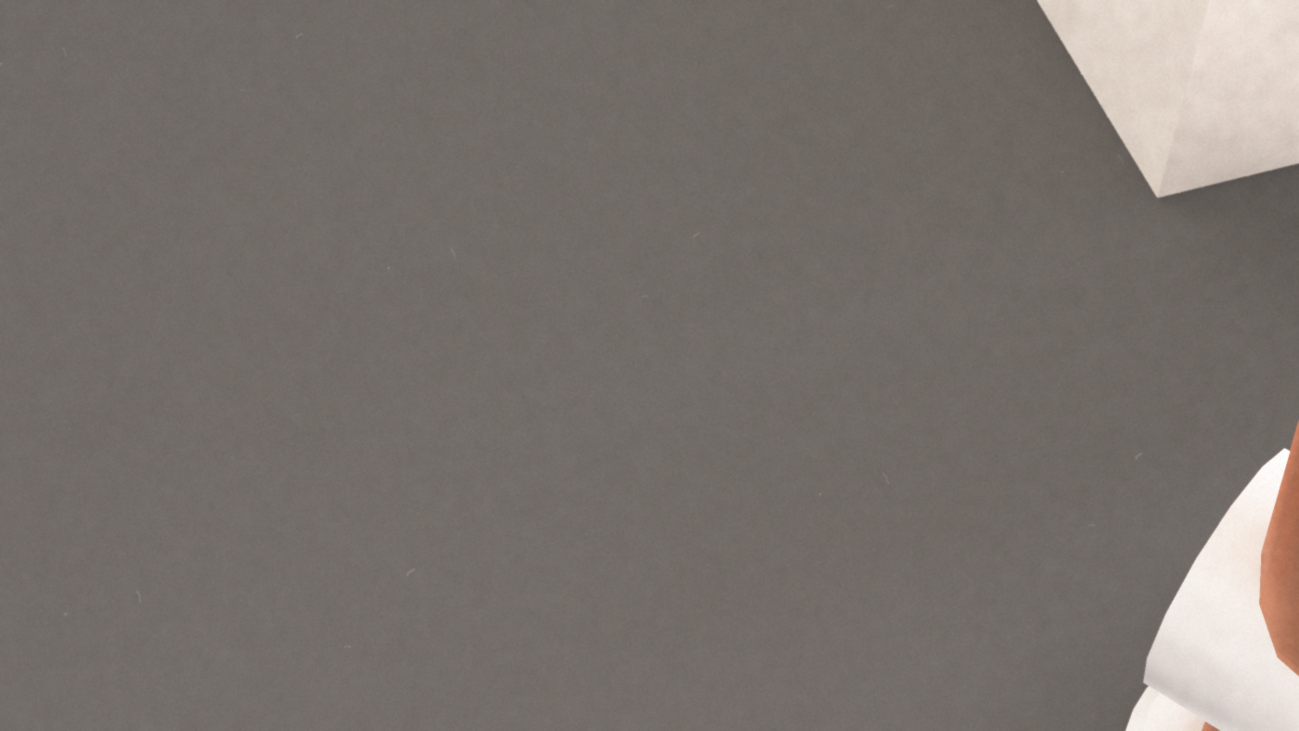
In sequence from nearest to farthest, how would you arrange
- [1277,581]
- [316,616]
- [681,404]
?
[1277,581] < [316,616] < [681,404]

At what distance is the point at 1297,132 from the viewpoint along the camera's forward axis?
36.54 inches

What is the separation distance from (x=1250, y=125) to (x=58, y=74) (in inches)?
15.16

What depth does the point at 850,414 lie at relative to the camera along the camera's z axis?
0.87m

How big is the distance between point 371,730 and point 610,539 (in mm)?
93

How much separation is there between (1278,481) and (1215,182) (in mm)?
253

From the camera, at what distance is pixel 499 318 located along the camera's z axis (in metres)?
0.89

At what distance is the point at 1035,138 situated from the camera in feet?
3.10

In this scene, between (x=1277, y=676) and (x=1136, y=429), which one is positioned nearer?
(x=1277, y=676)

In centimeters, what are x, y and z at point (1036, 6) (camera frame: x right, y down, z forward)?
(13.2, -12.2, 98.3)

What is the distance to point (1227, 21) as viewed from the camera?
2.860ft

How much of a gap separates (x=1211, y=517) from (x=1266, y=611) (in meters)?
0.17

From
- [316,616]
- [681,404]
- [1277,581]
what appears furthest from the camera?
[681,404]

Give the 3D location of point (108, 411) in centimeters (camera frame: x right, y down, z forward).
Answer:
(-16.1, 1.4, 85.9)

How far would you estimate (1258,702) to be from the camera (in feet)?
2.26

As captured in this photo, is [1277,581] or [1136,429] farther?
[1136,429]

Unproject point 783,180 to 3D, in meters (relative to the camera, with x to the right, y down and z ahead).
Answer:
(0.043, -0.059, 0.928)

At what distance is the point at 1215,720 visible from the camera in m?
0.71

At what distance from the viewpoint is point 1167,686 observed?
27.97 inches

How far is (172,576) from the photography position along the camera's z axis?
0.82 m

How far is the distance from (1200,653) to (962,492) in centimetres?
16.7

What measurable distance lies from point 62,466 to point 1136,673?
12.44 inches
